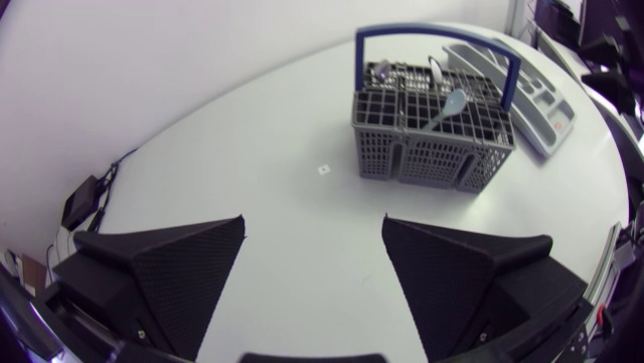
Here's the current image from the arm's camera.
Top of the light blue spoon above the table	15.4 cm.
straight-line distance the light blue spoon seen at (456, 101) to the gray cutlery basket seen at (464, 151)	6.3 cm.
